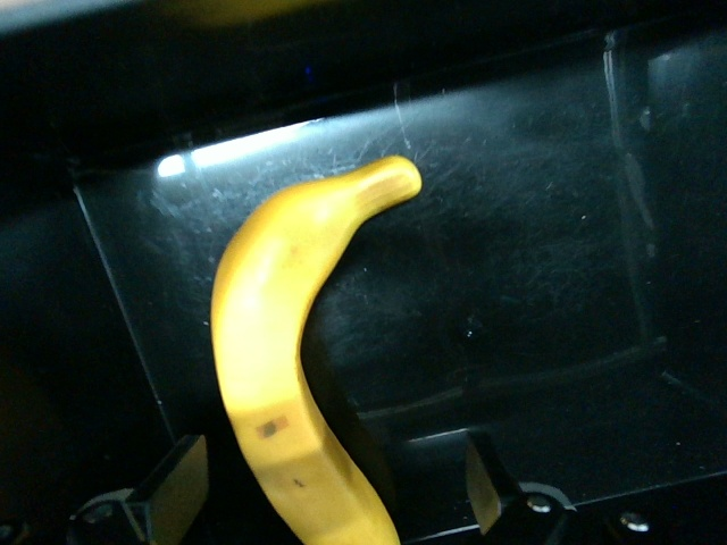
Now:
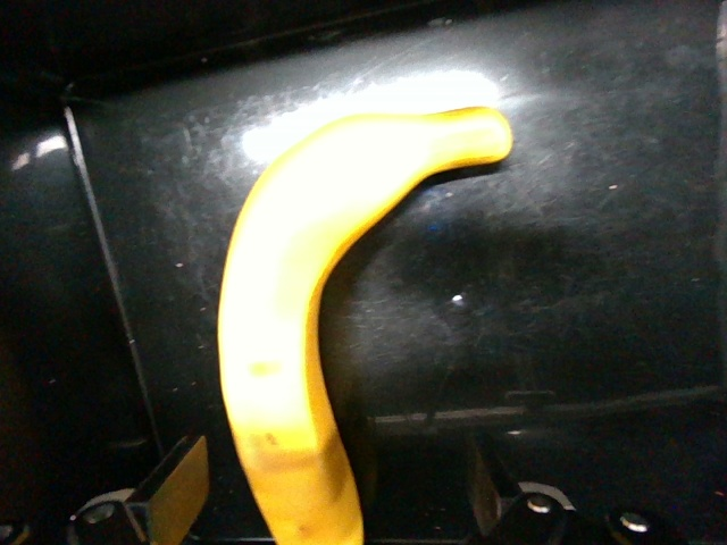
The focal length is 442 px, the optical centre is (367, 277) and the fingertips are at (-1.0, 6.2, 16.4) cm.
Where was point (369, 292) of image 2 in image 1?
[346, 308]
